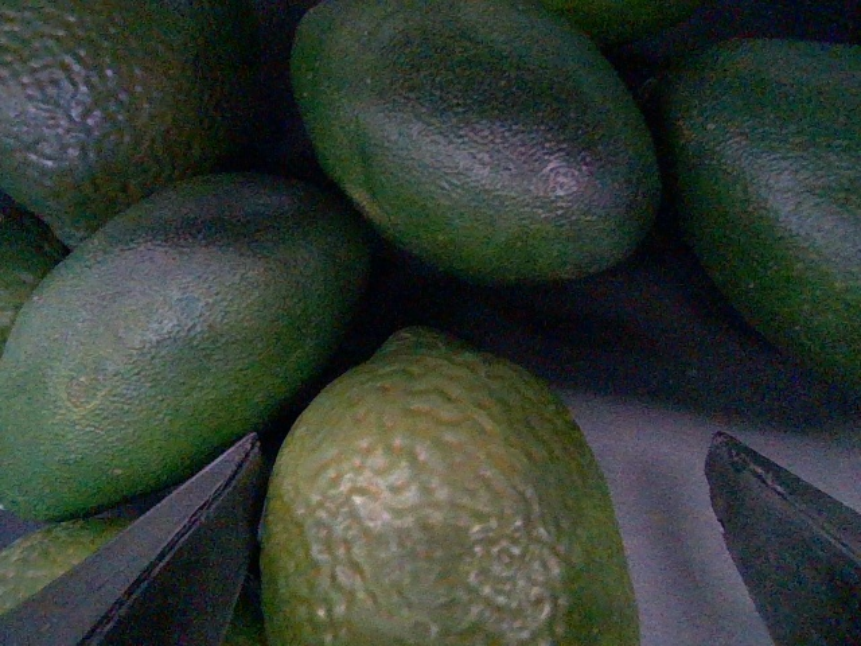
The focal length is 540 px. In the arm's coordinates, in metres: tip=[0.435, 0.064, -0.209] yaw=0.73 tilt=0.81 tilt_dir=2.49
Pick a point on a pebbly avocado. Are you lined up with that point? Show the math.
Pebbly avocado: at (444, 498)
Where the gripper would land if lowered straight down: (473, 449)
Gap right in the picture ≈ -0.001 m
Gap up in the picture ≈ -0.009 m
Picture right, in the arm's axes = (cos(yaw), sin(yaw)) = (cos(0.73), sin(0.73)) = (0.745, 0.667)
Picture up, in the arm's axes = (-sin(yaw), cos(yaw)) = (-0.667, 0.745)
Move = gap right × picture right + gap up × picture up = -0.001 × (0.745, 0.667) + (-0.009) × (-0.667, 0.745) = (0.005, -0.007) m
Goal = tip + move = (0.435, 0.064) + (0.005, -0.007) = (0.440, 0.057) m
Distance to move = √(0.005² + (-0.007)²) = 0.009 m
Lined up (within 0.02 m)? 0.009 < 0.02, so yes
